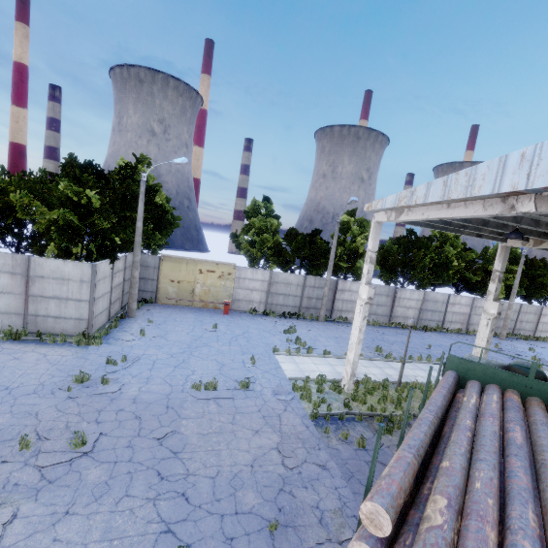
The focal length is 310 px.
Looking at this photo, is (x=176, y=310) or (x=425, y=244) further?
(x=425, y=244)

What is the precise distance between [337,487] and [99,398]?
26.8 feet

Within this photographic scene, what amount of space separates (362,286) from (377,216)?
3.03 metres

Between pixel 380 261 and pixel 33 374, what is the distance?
2755cm

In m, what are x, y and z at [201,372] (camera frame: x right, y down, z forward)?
(-3.18, 4.38, 13.53)

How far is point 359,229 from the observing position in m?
30.3

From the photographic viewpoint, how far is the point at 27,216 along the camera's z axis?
16.3 metres

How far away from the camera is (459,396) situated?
266 inches

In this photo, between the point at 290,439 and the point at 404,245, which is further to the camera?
the point at 404,245

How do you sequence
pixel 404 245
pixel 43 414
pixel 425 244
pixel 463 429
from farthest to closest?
1. pixel 425 244
2. pixel 404 245
3. pixel 43 414
4. pixel 463 429

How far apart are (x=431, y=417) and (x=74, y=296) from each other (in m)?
16.2

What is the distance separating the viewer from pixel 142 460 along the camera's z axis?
26.2 ft

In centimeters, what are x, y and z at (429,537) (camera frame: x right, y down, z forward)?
(147, 250, 279)

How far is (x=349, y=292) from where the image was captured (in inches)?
1096

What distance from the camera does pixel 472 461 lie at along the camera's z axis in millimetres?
4139

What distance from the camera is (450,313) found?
100.0ft

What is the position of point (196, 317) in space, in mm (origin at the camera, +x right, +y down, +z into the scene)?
(-5508, 3182, 22169)

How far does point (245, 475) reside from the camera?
26.0ft

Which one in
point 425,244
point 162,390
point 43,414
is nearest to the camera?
point 43,414

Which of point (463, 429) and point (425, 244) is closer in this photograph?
point (463, 429)

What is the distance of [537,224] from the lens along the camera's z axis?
10809mm

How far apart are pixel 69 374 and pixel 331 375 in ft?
36.8

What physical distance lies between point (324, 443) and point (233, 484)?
3.40 metres
